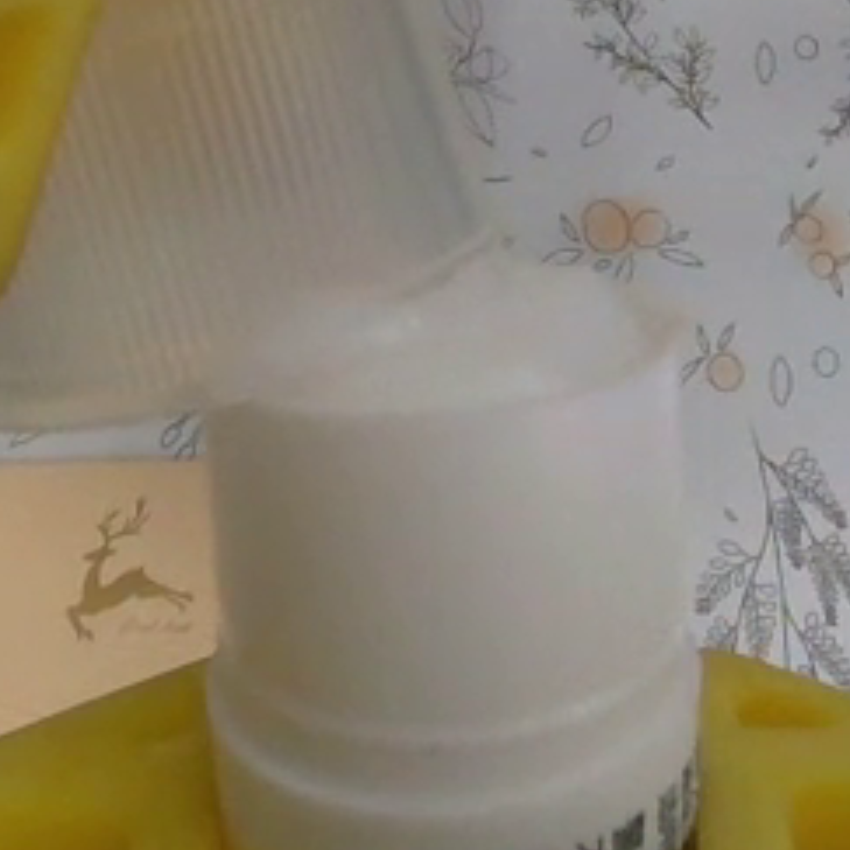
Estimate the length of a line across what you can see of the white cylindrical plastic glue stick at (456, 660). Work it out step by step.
Physical size ≈ 2.4 cm
Opposite edges: (214, 664), (697, 657)
Size in the image = √((697 - 214)² + (664 - 657)²) = 483 px
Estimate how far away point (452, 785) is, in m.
0.059
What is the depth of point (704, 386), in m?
0.300
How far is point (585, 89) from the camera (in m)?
0.328
